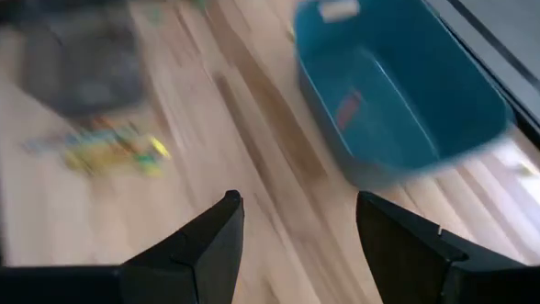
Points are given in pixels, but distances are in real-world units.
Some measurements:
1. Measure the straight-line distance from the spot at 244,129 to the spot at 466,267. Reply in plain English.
15.8 in
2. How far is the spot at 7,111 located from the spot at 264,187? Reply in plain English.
Somewhere around 15.6 in.
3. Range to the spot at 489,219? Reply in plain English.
Estimated at 15.7 in.
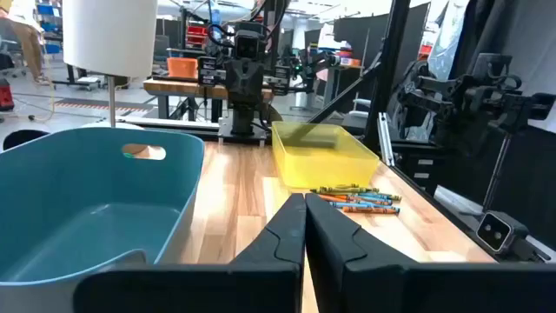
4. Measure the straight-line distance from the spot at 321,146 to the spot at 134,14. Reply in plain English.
20.4 in
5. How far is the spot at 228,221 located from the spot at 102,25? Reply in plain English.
Somewhere around 16.3 in.
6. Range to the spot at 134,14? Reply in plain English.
Estimated at 20.2 in.
